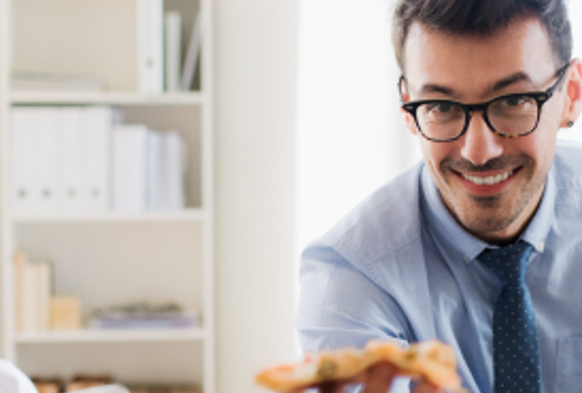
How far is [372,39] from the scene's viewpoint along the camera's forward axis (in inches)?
140

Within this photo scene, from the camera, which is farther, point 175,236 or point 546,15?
point 175,236

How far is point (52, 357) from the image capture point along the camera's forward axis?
144 inches

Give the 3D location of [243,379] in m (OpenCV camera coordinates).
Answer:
(-0.18, 0.69, 3.51)

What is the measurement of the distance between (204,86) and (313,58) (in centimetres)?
39

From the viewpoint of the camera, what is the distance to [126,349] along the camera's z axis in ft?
12.0

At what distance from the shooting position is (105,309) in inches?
144

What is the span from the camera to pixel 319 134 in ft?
11.1

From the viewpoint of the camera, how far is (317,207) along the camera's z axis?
11.1ft

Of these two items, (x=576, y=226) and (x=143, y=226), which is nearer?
(x=576, y=226)

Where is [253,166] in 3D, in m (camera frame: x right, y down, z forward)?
(-0.13, -0.11, 3.45)

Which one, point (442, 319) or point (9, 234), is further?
point (9, 234)

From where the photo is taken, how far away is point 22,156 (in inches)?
134

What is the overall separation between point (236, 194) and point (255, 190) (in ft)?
0.33

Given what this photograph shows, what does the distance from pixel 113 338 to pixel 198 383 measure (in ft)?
1.24

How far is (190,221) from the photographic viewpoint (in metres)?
3.65

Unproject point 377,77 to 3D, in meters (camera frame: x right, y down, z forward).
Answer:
(0.33, -0.45, 3.55)

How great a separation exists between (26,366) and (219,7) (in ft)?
5.04

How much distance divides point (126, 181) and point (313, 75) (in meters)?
0.76

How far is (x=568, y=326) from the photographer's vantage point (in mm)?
1444

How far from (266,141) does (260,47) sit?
13.2 inches
